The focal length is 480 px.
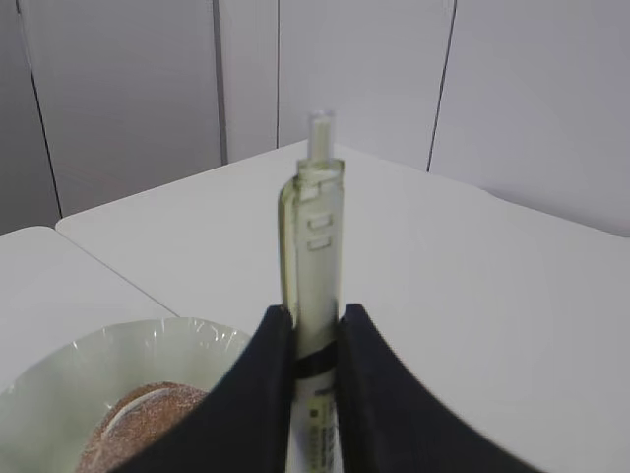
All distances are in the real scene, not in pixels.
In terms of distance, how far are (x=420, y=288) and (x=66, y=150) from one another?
2.963 feet

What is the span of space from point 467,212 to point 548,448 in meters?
0.46

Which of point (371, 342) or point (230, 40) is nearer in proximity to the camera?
point (371, 342)

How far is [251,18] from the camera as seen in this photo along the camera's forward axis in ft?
3.70

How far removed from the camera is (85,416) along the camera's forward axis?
0.39m

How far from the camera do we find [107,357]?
16.27 inches

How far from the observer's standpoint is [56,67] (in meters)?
1.03

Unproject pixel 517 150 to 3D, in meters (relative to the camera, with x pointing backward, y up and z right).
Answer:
(-0.847, 0.117, 0.349)

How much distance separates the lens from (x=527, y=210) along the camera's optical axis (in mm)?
829

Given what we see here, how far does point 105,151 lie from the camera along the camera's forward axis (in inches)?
45.83

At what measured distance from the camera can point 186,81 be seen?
3.949ft

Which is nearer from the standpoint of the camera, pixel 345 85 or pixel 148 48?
pixel 345 85

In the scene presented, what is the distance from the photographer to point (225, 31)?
1.19m

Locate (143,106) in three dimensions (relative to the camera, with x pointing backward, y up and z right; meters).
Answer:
(-1.166, 0.265, -0.417)

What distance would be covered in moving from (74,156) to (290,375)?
118.5 cm

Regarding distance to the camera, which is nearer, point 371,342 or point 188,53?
point 371,342

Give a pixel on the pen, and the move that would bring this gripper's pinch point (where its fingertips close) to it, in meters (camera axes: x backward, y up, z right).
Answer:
(313, 226), offset (0.017, 0.024, 0.000)

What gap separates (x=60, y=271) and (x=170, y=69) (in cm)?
70.8
